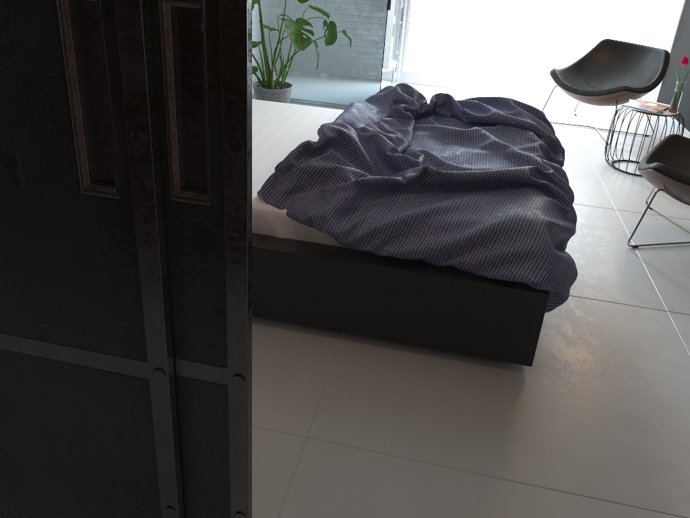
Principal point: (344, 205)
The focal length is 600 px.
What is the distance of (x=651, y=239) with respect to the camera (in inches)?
124

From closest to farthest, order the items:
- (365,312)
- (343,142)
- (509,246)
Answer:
(509,246) < (365,312) < (343,142)

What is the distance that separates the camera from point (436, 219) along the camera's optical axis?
2.08 meters

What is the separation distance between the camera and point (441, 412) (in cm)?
190

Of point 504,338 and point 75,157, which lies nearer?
point 75,157

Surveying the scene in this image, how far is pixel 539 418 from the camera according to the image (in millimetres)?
1904

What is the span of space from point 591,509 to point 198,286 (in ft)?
4.35

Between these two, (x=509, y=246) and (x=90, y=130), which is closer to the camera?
(x=90, y=130)

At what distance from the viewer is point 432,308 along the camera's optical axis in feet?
6.79

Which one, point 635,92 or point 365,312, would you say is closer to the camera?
point 365,312

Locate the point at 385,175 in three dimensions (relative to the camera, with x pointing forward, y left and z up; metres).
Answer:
(2.43, -0.16, 0.13)

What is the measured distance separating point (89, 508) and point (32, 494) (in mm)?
126

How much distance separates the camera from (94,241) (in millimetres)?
888

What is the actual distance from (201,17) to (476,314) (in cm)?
157

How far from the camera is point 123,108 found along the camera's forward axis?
790 millimetres

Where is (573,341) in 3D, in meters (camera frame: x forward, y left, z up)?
(2.29, -0.88, -0.52)

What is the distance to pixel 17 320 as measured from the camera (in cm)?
99

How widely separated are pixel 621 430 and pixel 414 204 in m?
1.00

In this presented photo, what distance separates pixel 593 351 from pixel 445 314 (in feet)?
2.07

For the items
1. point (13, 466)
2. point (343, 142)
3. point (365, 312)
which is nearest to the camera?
point (13, 466)

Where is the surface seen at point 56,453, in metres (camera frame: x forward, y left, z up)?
(1.10, 0.53, -0.46)

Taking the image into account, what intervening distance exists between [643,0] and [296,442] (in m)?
5.26

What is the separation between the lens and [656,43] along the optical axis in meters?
5.50
